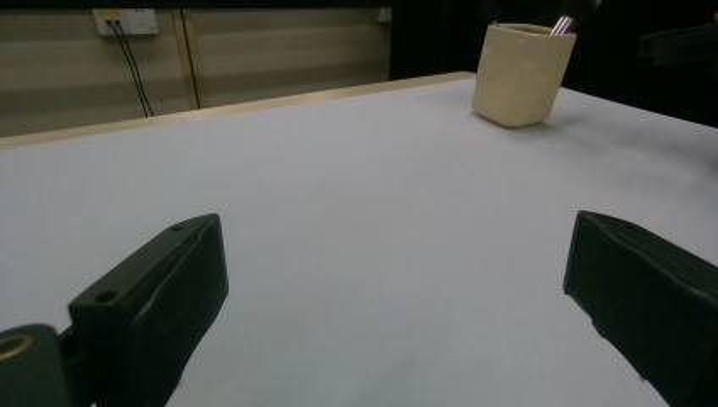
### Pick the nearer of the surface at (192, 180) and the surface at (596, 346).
surface at (596, 346)

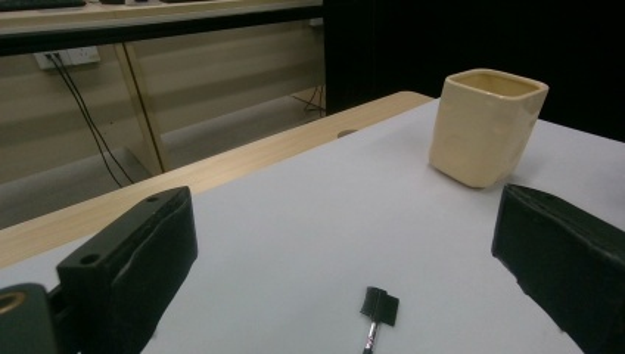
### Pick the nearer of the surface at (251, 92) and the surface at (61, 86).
surface at (61, 86)

